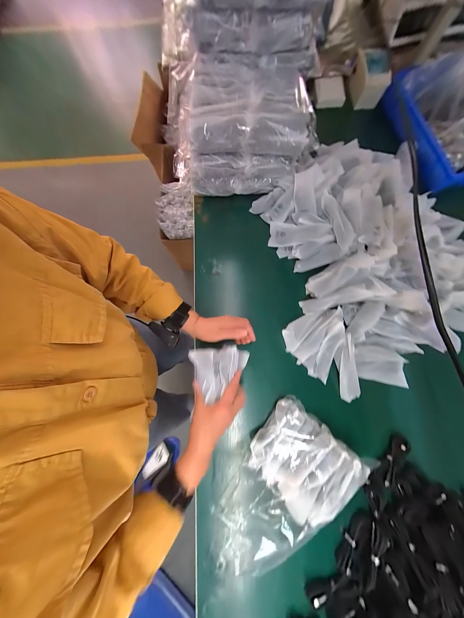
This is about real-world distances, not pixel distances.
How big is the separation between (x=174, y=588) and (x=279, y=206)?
1737 mm

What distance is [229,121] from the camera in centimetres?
40.6

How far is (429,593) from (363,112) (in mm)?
1136

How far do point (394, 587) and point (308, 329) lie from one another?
19.57 inches

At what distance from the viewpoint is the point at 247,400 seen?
0.497 meters

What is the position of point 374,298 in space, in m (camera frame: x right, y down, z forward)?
(0.320, -0.024, 0.452)

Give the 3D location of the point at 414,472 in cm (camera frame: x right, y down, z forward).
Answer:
(39.1, 35.3, 43.1)

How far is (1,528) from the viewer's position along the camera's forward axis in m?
0.130

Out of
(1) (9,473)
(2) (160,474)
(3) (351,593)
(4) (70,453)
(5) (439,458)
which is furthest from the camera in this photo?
(5) (439,458)

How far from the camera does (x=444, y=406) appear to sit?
515 millimetres

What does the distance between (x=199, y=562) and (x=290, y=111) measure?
949 mm

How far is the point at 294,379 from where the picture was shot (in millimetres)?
493

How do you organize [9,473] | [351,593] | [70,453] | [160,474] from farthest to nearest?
[351,593], [160,474], [70,453], [9,473]

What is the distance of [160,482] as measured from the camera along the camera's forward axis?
1.052ft

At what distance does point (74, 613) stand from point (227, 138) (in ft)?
2.279

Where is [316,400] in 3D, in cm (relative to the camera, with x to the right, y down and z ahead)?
(20.4, 22.0, 48.5)

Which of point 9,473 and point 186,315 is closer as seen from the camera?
point 9,473

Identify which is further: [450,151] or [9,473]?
[450,151]

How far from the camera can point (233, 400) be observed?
15.28 inches

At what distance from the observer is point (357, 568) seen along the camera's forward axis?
1.364ft

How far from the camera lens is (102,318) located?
22.2 cm

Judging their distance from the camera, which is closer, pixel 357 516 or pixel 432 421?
pixel 357 516

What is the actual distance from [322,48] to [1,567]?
40.10 inches
